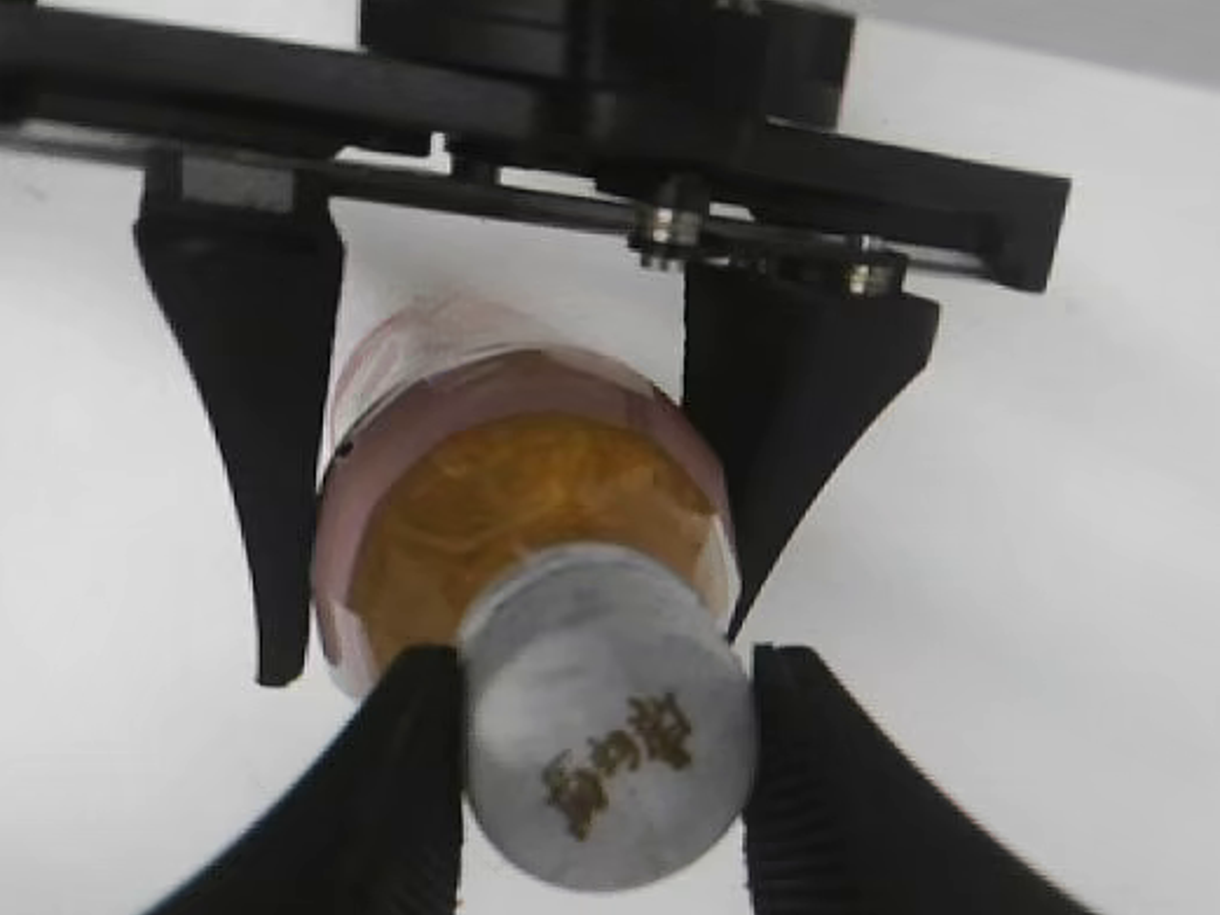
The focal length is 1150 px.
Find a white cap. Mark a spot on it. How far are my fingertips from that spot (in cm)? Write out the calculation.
Where the fingertips would meet: pixel (609, 741), depth ≈ 12.1 cm
White cap: pixel (607, 705), depth ≈ 10.7 cm
Ahead = object depth − fingertip depth = 10.7 − 12.1 = -1.4 cm
Right of the fingertips ≈ 0.0 cm
Down from the fingertips ≈ -0.6 cm
Total distance = √(ahead² + right² + down²) = √((-1.4)² + 0.0² + (-0.6)²) = 1.5 cm
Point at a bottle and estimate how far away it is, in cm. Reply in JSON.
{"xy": [525, 513], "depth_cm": 13.9}
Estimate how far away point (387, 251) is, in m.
0.308
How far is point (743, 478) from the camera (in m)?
0.185
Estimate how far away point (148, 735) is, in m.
0.314
